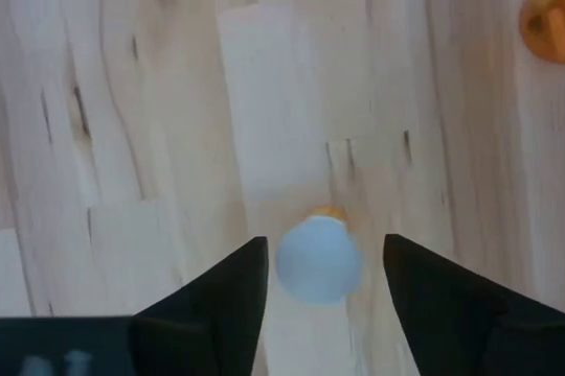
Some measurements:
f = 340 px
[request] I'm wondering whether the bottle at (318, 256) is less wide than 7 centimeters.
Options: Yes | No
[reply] Yes
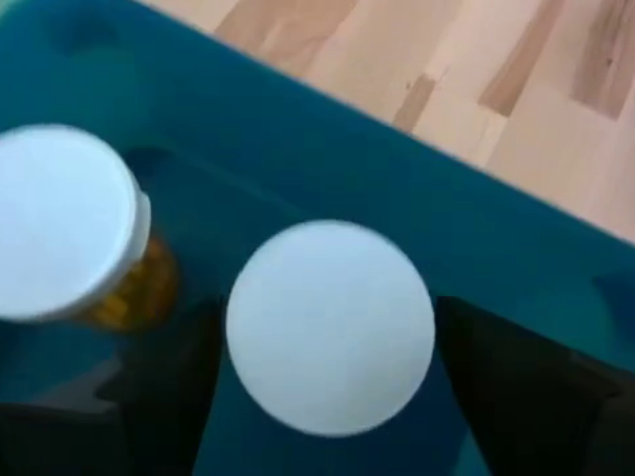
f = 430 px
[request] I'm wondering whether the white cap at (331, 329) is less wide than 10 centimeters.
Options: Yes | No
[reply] Yes
